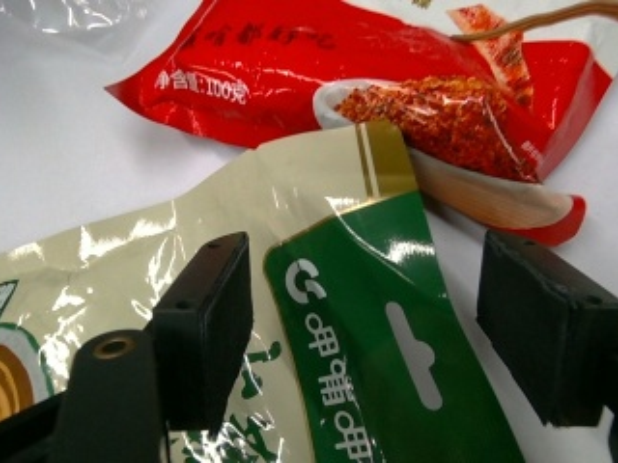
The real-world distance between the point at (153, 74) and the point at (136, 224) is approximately 5.1 cm.
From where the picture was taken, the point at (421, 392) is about 8.7 cm away.
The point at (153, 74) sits 14.2 cm from the camera.
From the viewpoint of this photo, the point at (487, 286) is 8.8 cm away.
